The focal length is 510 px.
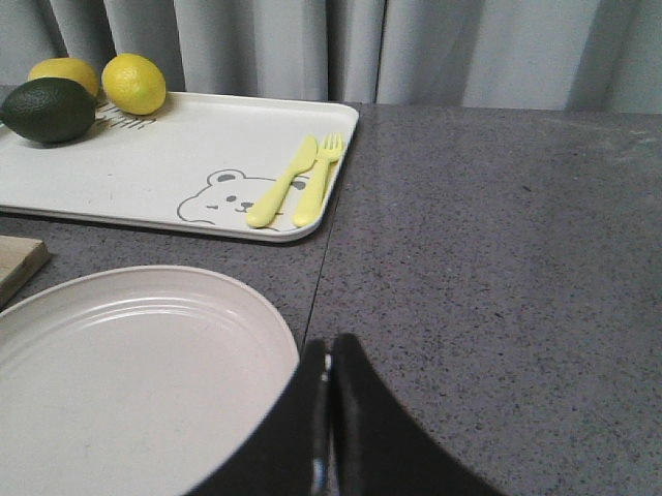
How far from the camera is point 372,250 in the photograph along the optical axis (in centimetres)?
39.5

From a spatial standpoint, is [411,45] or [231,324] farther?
[411,45]

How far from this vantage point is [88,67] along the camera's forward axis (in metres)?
0.598

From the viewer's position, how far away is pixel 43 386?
0.294m

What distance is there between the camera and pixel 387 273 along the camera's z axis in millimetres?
373

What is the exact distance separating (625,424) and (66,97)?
0.539m

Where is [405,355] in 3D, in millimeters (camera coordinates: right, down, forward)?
(48, 73, 310)

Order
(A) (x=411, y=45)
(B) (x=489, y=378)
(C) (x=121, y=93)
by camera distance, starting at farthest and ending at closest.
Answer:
(A) (x=411, y=45) > (C) (x=121, y=93) > (B) (x=489, y=378)

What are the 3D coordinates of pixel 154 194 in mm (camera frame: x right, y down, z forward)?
(-155, -37, 458)

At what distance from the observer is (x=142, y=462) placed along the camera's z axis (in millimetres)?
256

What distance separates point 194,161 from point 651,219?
0.413m

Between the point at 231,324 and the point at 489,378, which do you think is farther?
the point at 231,324

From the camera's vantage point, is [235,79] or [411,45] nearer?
[411,45]

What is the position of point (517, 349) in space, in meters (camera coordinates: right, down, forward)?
(0.116, 0.070, 0.314)

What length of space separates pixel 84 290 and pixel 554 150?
0.457 m

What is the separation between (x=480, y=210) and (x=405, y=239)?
0.080 metres

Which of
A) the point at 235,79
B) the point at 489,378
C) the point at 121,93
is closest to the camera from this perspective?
the point at 489,378

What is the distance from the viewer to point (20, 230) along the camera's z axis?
0.421 meters

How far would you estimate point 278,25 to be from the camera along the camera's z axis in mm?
607

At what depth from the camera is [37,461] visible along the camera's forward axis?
257 mm

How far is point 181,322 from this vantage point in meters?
0.329

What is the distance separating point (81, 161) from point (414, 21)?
391 millimetres

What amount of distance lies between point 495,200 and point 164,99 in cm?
39.2
